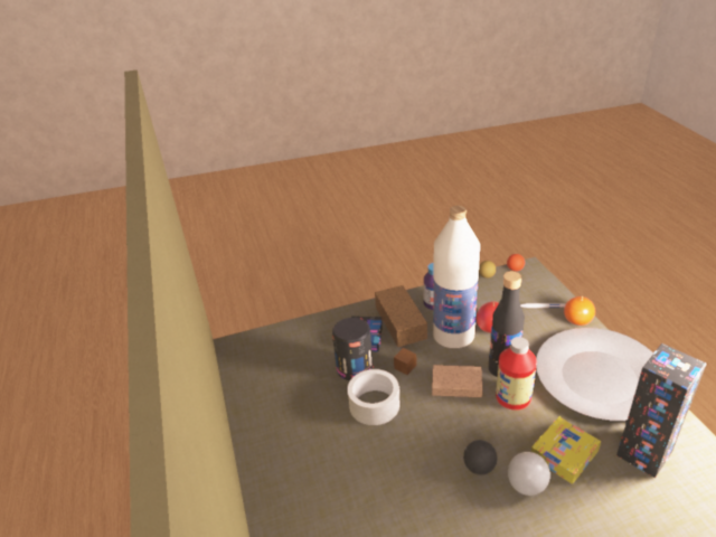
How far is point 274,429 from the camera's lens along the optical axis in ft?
3.679

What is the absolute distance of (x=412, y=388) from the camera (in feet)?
3.855

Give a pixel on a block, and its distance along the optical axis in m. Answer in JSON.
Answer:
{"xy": [405, 361], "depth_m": 1.190}

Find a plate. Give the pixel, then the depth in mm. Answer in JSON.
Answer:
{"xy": [592, 370], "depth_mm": 1171}

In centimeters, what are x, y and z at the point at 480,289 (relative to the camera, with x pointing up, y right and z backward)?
(-5.0, 29.1, -141.2)

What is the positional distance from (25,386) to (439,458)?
1.879 metres

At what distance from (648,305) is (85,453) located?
217.8cm

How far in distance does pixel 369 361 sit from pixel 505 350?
26.9cm

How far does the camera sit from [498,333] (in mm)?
1119

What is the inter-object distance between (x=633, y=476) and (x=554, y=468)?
0.433ft

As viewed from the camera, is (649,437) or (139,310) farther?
(649,437)

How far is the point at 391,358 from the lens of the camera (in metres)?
1.247

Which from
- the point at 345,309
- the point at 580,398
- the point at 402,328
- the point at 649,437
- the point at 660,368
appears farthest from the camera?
the point at 345,309

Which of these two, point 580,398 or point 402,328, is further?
point 402,328

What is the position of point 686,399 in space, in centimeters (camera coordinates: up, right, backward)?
(-19.8, 49.4, -87.8)

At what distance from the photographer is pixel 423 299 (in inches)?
55.00

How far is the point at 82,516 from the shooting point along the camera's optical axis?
1848mm

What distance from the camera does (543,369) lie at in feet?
3.821

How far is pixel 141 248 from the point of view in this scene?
561mm

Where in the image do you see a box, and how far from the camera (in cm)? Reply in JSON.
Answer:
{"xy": [566, 449], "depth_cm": 100.0}
